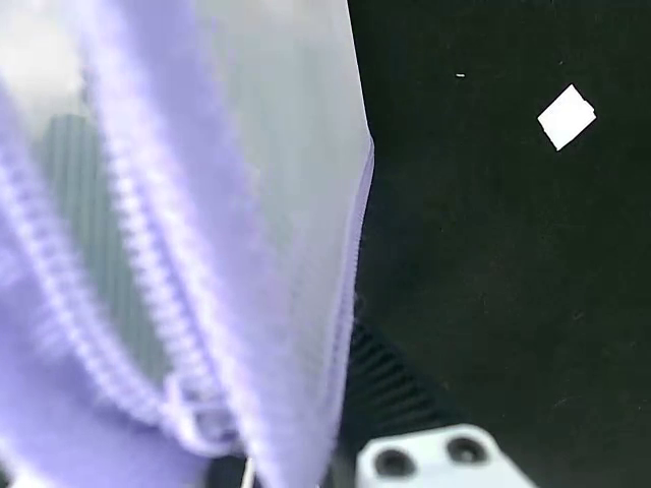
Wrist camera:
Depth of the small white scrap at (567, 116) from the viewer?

0.234 metres

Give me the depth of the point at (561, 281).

0.258 metres

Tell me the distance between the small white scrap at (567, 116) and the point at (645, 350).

0.147 metres

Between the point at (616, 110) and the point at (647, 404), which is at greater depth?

the point at (647, 404)

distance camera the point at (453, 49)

0.226 metres

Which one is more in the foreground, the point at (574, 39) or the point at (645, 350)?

the point at (574, 39)

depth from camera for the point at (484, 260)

0.255 metres

